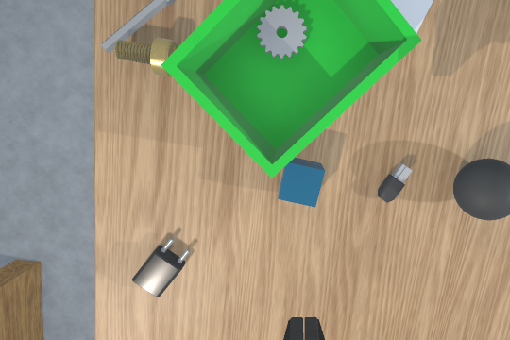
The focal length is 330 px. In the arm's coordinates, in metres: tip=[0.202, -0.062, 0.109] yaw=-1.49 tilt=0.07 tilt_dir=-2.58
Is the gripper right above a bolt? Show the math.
Bolt: at (146, 53)
Going straight down, the gripper lands at: (296, 220)
Offset right in the image ≈ -0.122 m
Offset up in the image ≈ 0.159 m
Image right, in the arm's axes = (cos(yaw), sin(yaw)) = (cos(-1.49), sin(-1.49)) = (0.081, -0.997)
Image up, in the arm's axes = (-sin(yaw), cos(yaw)) = (0.997, 0.081)
Move = offset right × image right + offset up × image up = -0.122 × (0.081, -0.997) + 0.159 × (0.997, 0.081) = (0.149, 0.135) m
Goal = tip + move = (0.202, -0.062) + (0.149, 0.135) = (0.351, 0.073) m
Distance to move = √(0.149² + 0.135²) = 0.201 m
Lined up (within 0.02 m)? 0.201 ≥ 0.02, so no
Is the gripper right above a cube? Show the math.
Cube: at (301, 181)
Going straight down, the gripper lands at: (296, 220)
Offset right in the image ≈ 0.004 m
Offset up in the image ≈ 0.049 m
Image right, in the arm's axes = (cos(yaw), sin(yaw)) = (cos(-1.49), sin(-1.49)) = (0.081, -0.997)
Image up, in the arm's axes = (-sin(yaw), cos(yaw)) = (0.997, 0.081)
Move = offset right × image right + offset up × image up = 0.004 × (0.081, -0.997) + 0.049 × (0.997, 0.081) = (0.049, 0.000) m
Goal = tip + move = (0.202, -0.062) + (0.049, 0.000) = (0.251, -0.062) m
Distance to move = √(0.049² + 0.000²) = 0.049 m
Lined up (within 0.02 m)? 0.049 ≥ 0.02, so no
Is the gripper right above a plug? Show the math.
Plug: at (394, 183)
Going straight down, the gripper lands at: (296, 220)
Offset right in the image ≈ 0.093 m
Offset up in the image ≈ 0.040 m
Image right, in the arm's axes = (cos(yaw), sin(yaw)) = (cos(-1.49), sin(-1.49)) = (0.081, -0.997)
Image up, in the arm's axes = (-sin(yaw), cos(yaw)) = (0.997, 0.081)
Move = offset right × image right + offset up × image up = 0.093 × (0.081, -0.997) + 0.040 × (0.997, 0.081) = (0.047, -0.089) m
Goal = tip + move = (0.202, -0.062) + (0.047, -0.089) = (0.249, -0.151) m
Distance to move = √(0.047² + (-0.089)²) = 0.101 m
Lined up (within 0.02 m)? 0.101 ≥ 0.02, so no
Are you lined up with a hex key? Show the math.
Hex key: at (135, 23)
Going straight down, the gripper lands at: (296, 220)
Offset right in the image ≈ -0.134 m
Offset up in the image ≈ 0.185 m
Image right, in the arm's axes = (cos(yaw), sin(yaw)) = (cos(-1.49), sin(-1.49)) = (0.081, -0.997)
Image up, in the arm's axes = (-sin(yaw), cos(yaw)) = (0.997, 0.081)
Move = offset right × image right + offset up × image up = -0.134 × (0.081, -0.997) + 0.185 × (0.997, 0.081) = (0.174, 0.149) m
Goal = tip + move = (0.202, -0.062) + (0.174, 0.149) = (0.376, 0.087) m
Distance to move = √(0.174² + 0.149²) = 0.229 m
Lined up (within 0.02 m)? 0.229 ≥ 0.02, so no
